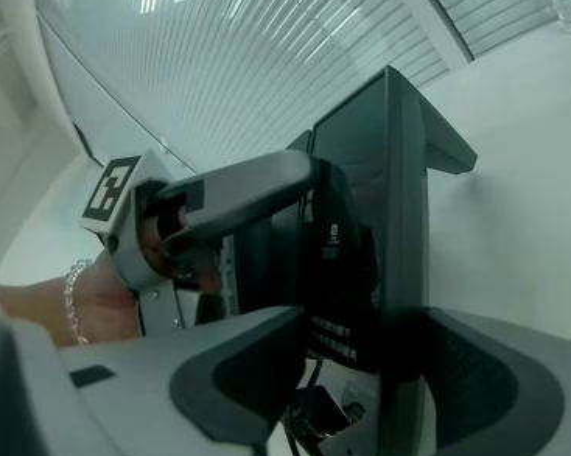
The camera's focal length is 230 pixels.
<question>Camera-wise, point (223, 19) or the telephone near (378, 224), which is closer?</question>
<answer>telephone near (378, 224)</answer>
<question>Is point (416, 161) more in the foreground than point (192, 11)?</question>
<answer>Yep</answer>
<question>which of point (400, 405) and point (490, 83) does the camera see from farther away</question>
<answer>point (490, 83)</answer>
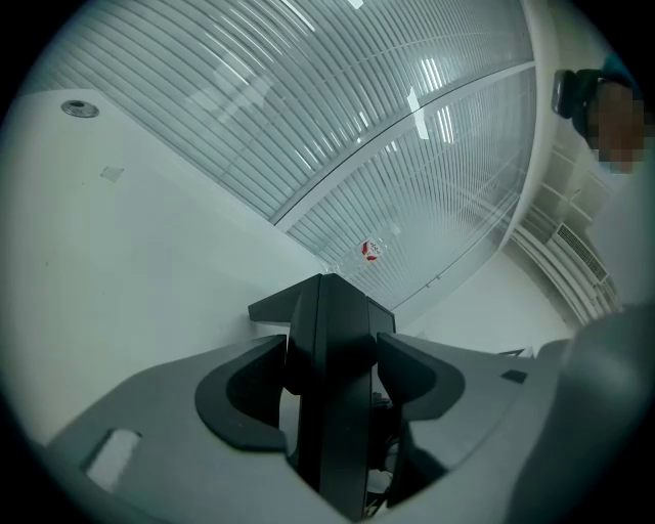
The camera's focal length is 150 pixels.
<question>Camera-wise, the telephone near (331, 337) or point (434, 330), which is closer?</question>
<answer>telephone near (331, 337)</answer>
<question>Is point (268, 342) more in the foreground than point (284, 175)?</question>
<answer>Yep</answer>
<question>which of point (192, 216) and point (337, 170) does the camera see from farther away</question>
<answer>point (337, 170)</answer>
